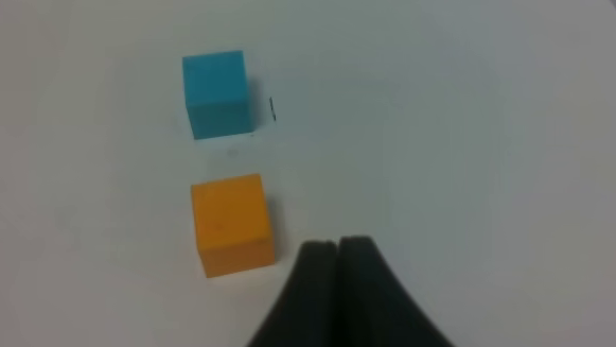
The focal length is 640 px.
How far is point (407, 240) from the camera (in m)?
0.387
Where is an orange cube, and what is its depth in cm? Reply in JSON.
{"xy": [234, 235], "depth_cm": 34.6}
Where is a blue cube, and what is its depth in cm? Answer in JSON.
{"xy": [215, 81], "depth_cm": 40.9}
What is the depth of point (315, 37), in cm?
48.8
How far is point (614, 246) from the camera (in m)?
0.383
